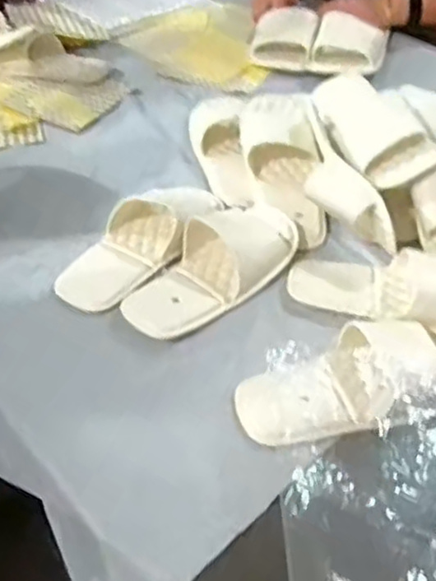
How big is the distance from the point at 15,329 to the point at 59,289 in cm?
6.4

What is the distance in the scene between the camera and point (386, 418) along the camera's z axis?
53.3cm

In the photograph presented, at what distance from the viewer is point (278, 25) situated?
45.05 inches

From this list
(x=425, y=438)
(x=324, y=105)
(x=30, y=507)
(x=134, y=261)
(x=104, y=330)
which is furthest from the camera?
(x=30, y=507)

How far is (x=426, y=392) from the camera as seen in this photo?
0.56 meters

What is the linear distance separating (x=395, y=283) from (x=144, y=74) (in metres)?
0.61

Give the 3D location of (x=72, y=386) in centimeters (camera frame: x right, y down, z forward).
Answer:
(-14.1, 9.3, 60.9)

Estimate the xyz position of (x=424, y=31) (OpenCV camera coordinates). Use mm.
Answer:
(392, -496, 1250)

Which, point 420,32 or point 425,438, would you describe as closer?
point 425,438

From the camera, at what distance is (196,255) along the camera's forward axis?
0.74 meters

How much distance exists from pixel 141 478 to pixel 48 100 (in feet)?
2.21

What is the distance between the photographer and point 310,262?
736mm

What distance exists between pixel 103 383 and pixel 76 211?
0.34 m

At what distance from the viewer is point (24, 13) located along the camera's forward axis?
115.6 centimetres

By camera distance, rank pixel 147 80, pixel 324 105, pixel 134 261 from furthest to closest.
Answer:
pixel 147 80
pixel 324 105
pixel 134 261

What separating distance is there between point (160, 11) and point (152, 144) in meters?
0.47

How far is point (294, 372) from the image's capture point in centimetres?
60.1

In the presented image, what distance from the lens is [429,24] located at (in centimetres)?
122.6

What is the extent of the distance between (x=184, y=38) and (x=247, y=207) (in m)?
0.59

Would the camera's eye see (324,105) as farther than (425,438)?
Yes

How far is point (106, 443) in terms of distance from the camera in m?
0.57

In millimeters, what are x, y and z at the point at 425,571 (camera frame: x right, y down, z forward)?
(143, 195, 451)
